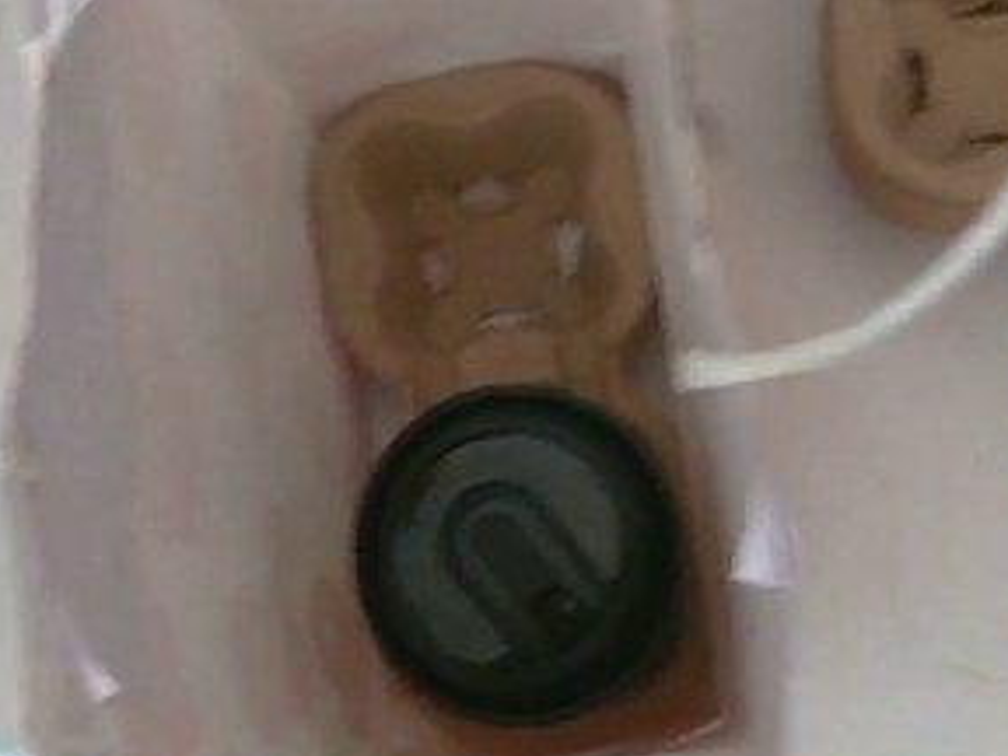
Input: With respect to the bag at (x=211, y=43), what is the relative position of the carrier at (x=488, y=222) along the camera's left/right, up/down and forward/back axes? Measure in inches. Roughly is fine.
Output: Right by 3 inches, down by 1 inch, forward by 5 inches.
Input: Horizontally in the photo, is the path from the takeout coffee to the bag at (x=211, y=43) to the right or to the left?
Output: Left.
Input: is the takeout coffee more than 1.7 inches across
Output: Yes.
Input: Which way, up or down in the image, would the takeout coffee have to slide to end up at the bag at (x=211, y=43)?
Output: Up.
